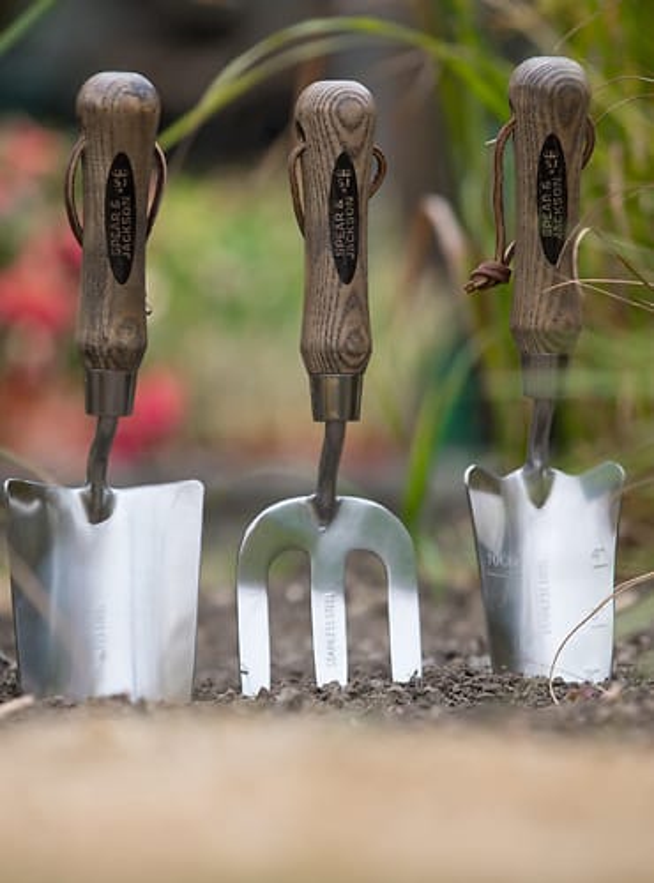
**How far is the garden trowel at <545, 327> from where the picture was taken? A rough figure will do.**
About 116 centimeters

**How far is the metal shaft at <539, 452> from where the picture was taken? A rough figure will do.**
About 119 centimeters

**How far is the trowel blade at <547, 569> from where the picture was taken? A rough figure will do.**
About 117 centimeters

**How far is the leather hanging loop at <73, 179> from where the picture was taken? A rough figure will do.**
About 114 centimeters

